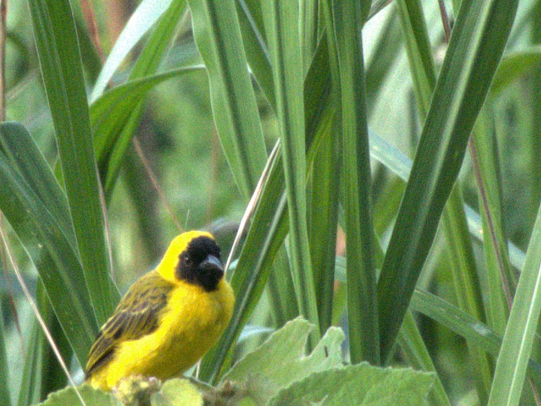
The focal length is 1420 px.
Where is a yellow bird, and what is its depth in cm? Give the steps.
Pixel: (165, 316)
Edges: (99, 388), (220, 250)
Size in the image = √((220 - 99)² + (388 - 250)²) = 184 px
Physical size ≈ 8.9 cm
Distance from the camera = focal length × physical size / size in the image = 1420 × 8.9 / 184 = 68.7 cm
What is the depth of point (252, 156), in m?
0.486
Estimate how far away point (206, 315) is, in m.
0.681
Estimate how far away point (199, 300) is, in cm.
68.5
